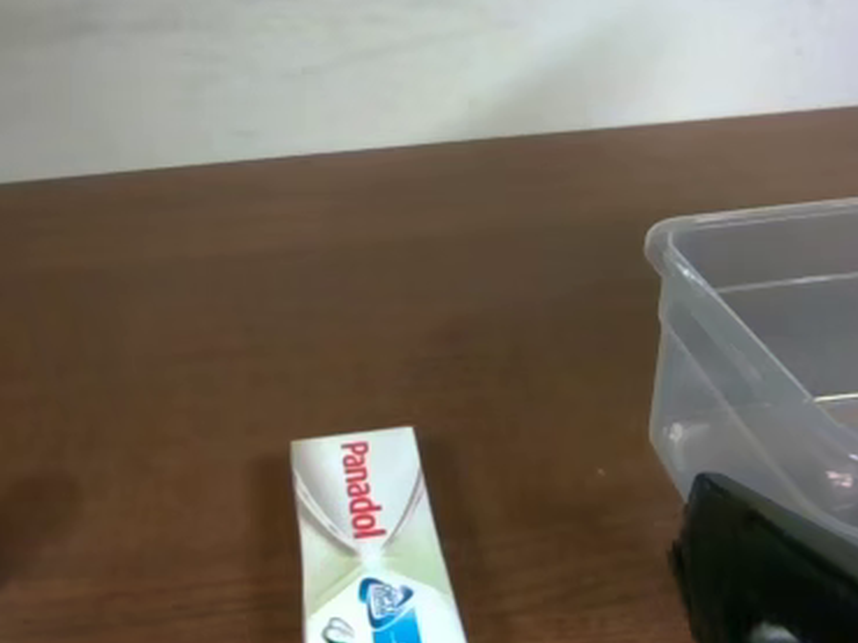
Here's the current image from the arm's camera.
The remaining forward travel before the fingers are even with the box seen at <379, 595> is 3.8 inches.
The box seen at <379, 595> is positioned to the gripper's right.
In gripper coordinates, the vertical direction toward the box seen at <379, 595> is down.
